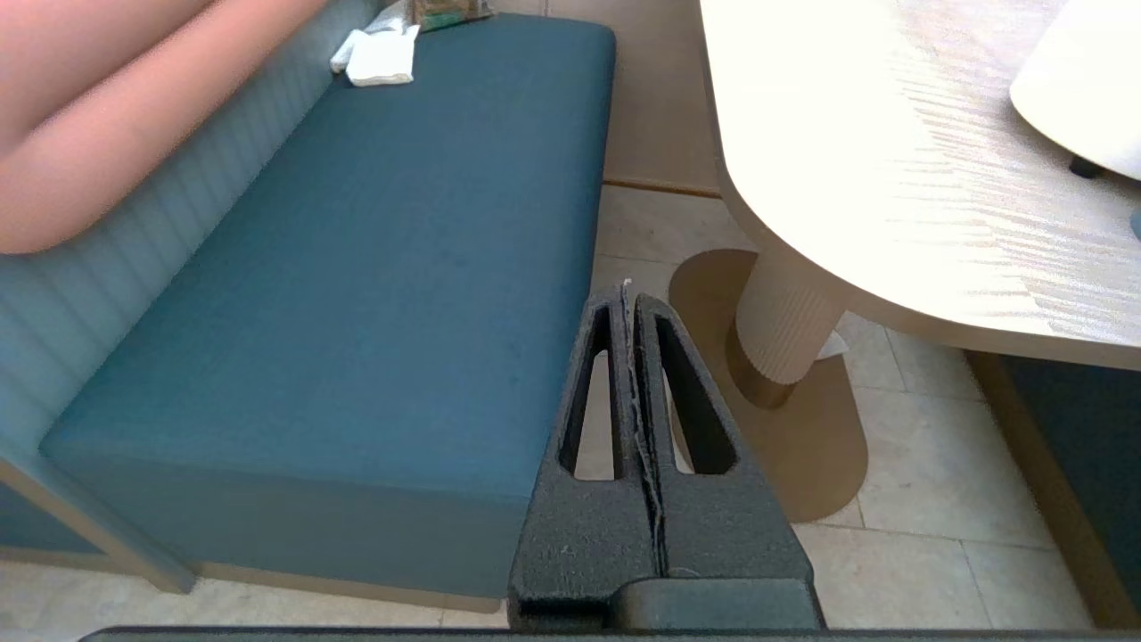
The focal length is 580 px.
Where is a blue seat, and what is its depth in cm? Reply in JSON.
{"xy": [307, 422], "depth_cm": 60.7}
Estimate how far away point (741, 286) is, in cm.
137.7
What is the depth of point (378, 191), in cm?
87.1
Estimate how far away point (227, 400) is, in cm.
62.0
